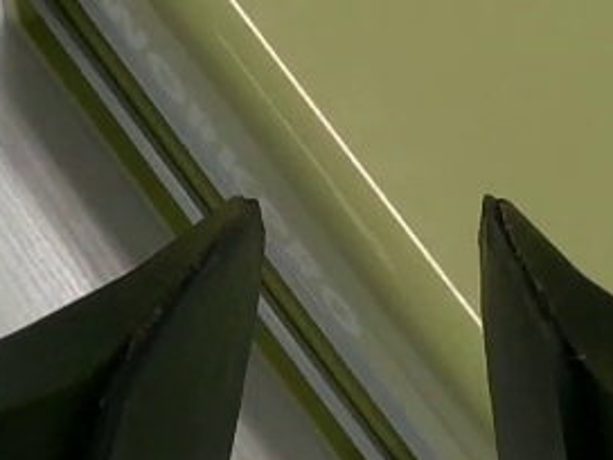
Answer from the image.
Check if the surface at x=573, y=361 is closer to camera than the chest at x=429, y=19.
Yes
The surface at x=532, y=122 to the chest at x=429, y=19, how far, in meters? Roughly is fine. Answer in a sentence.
As the crow flies, the surface at x=532, y=122 to the chest at x=429, y=19 is 0.04 meters.
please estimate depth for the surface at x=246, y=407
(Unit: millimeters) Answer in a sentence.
From the lens, the surface at x=246, y=407 is about 409 millimeters away.
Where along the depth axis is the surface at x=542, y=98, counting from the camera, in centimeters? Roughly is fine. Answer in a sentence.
Seen from the camera, the surface at x=542, y=98 lies at a depth of 23 centimeters.
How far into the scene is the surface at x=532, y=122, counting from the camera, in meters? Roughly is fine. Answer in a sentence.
Seen from the camera, the surface at x=532, y=122 lies at a depth of 0.23 meters.
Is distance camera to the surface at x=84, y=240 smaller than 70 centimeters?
Yes
